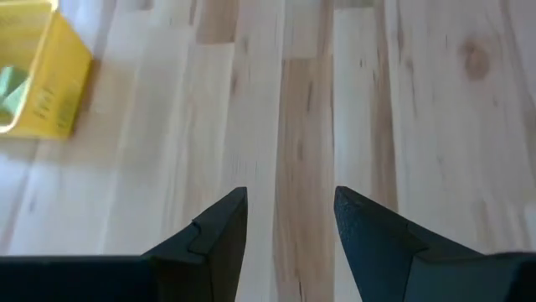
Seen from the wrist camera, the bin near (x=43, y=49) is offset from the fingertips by 18.6 centimeters left.
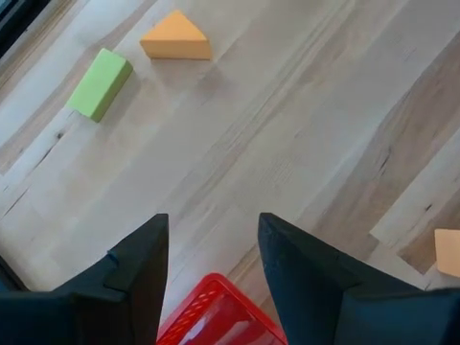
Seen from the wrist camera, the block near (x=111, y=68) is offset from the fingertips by 8.0 centimeters left.
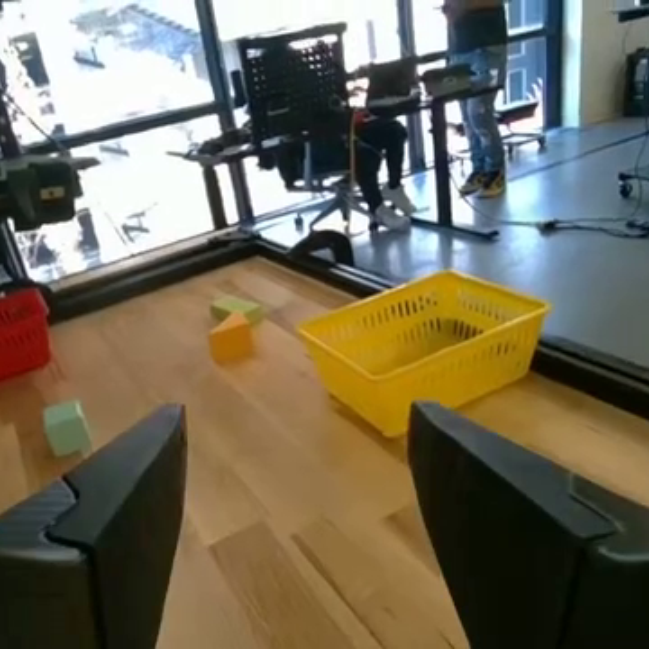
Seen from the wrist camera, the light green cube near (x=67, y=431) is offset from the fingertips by 15.4 centimeters left.
